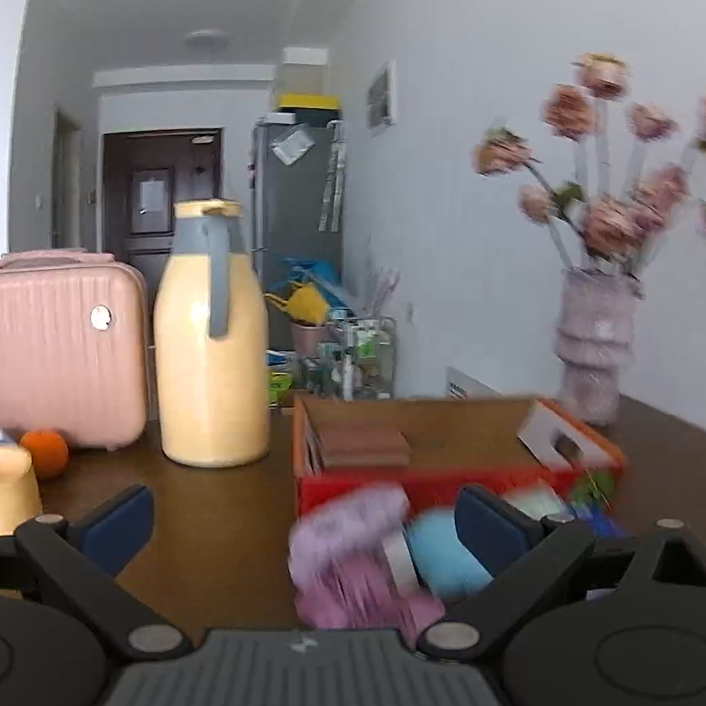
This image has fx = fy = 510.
Operator: If the orange @ (45, 451) and the yellow jug are sorted by x with reverse=False, which ends up last, the orange @ (45, 451) or the yellow jug?
Robot: the yellow jug
Operator: Which of the orange @ (45, 451) or the yellow jug has the larger y coordinate if y increases downward in the image?
Robot: the orange
Operator: In the horizontal range covered by the orange @ (45, 451) and the yellow jug, is the orange @ (45, 451) at the right or left end?
Robot: left
